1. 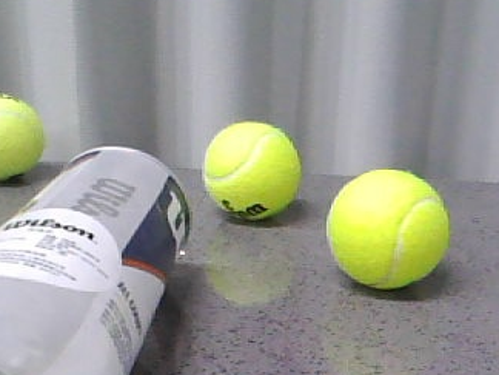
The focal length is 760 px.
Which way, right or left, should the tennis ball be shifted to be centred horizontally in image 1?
Left
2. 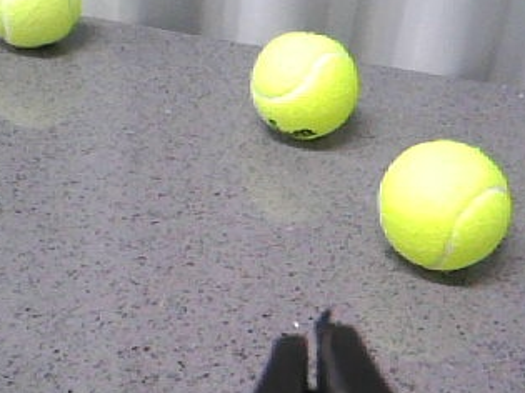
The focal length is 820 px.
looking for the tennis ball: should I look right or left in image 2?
Right
